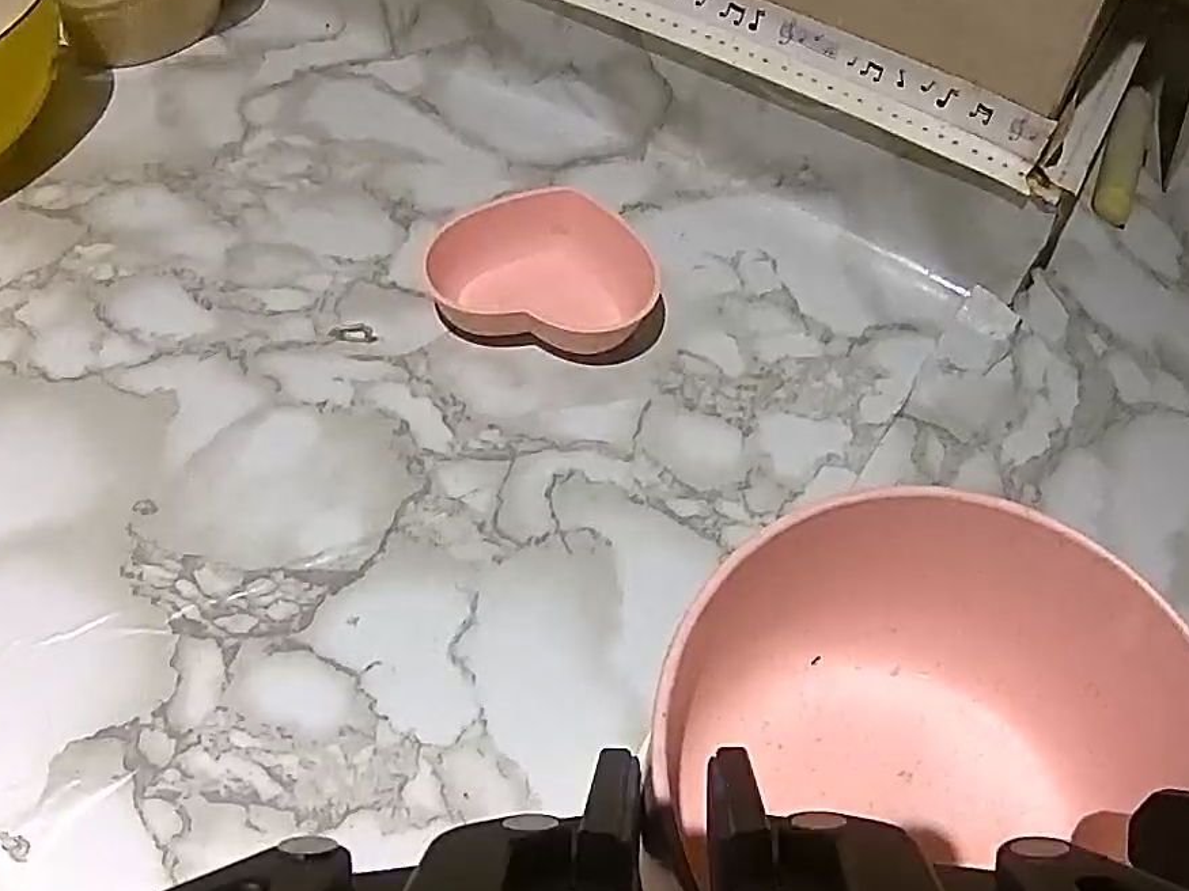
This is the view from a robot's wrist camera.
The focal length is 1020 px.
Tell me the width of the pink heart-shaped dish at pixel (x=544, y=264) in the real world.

About 7.6 cm.

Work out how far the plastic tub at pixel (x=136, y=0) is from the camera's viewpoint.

About 36.7 cm.

